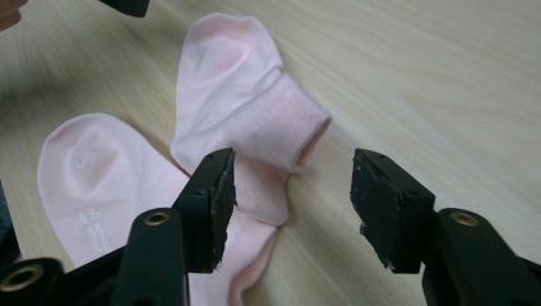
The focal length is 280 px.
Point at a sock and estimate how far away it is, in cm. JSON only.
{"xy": [107, 180], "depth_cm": 18.3}
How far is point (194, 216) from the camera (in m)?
0.071
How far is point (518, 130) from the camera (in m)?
0.143
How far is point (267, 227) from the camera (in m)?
0.145
